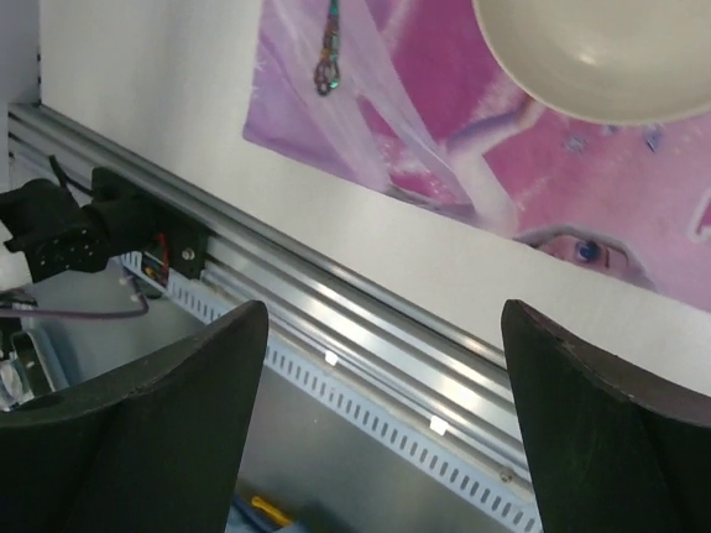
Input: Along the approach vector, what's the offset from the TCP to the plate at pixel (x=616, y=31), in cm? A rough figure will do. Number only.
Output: 21
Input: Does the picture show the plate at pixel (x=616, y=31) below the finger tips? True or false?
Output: false
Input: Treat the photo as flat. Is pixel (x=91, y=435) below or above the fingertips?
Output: below
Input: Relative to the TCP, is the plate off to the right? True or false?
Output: true
